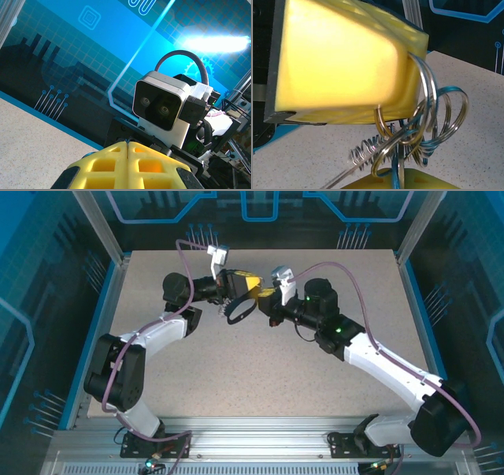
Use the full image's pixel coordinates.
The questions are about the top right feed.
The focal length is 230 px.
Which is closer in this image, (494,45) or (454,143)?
(454,143)

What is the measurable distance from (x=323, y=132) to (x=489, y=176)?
413 millimetres

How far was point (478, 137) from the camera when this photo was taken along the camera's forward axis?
46.0 cm

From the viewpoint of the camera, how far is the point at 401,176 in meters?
0.07

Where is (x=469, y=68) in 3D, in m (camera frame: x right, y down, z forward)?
(0.276, -0.080, 0.665)

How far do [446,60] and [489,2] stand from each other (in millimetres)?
234

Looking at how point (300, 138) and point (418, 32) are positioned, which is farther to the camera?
point (300, 138)

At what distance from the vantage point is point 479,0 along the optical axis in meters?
0.56

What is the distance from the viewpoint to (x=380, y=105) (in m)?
0.06

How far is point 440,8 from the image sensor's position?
688 millimetres

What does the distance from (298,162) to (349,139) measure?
0.428 ft

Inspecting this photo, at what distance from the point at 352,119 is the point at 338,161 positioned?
0.47m

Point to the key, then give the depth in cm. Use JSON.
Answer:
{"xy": [399, 170], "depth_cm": 6.9}

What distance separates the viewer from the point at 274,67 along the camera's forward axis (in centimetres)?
7.0

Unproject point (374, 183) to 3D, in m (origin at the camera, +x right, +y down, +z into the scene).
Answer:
(-0.001, 0.030, 0.077)

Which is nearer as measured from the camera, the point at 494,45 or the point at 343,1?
the point at 343,1

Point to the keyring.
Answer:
(426, 104)

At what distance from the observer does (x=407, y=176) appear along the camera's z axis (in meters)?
0.08

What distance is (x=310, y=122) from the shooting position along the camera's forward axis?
0.08 m
